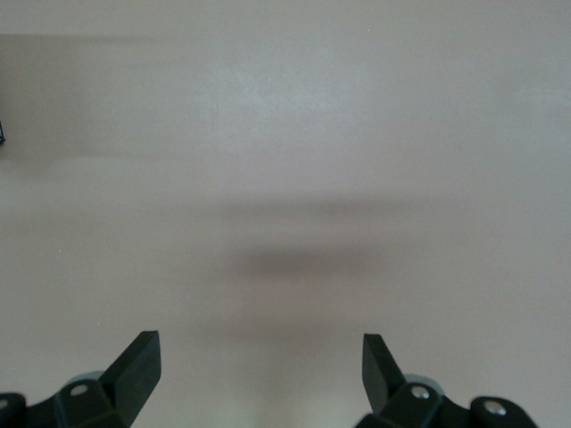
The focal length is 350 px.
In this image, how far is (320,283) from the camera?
56.9 centimetres

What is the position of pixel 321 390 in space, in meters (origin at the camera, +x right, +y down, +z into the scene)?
(0.060, 0.312, 0.609)

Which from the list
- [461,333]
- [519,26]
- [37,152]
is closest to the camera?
[519,26]

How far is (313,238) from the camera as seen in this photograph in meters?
0.554

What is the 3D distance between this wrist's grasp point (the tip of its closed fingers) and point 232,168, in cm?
39.8

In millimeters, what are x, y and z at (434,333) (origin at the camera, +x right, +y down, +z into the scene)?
(249, 202, 585)

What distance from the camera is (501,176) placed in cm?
53.2

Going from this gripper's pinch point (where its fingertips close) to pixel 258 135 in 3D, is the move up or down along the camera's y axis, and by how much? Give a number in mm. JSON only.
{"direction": "up", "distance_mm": 181}

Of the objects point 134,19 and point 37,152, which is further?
point 37,152

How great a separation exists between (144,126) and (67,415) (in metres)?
0.490

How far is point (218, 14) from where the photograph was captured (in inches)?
19.21

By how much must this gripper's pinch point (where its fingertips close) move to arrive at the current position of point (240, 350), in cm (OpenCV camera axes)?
(-7.1, 17.4, 43.0)

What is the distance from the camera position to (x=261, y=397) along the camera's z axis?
0.612m

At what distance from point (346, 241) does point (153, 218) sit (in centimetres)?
31.1

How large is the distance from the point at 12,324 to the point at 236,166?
476 mm

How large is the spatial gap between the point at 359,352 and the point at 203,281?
292 millimetres

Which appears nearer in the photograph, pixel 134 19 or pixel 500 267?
pixel 134 19

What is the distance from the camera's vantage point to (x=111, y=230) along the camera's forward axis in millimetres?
553

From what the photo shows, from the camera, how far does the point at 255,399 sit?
613 mm

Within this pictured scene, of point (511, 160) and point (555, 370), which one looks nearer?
point (511, 160)

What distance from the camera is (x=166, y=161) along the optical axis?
1.740ft

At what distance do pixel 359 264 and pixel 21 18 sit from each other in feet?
2.029

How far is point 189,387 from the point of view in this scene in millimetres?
608

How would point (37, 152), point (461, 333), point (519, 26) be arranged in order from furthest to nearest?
point (461, 333), point (37, 152), point (519, 26)

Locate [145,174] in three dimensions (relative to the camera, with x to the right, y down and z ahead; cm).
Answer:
(-22.0, -6.4, 53.5)

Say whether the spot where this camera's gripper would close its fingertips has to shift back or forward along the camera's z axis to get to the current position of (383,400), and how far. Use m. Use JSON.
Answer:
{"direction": "back", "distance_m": 0.045}

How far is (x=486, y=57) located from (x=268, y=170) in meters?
0.359
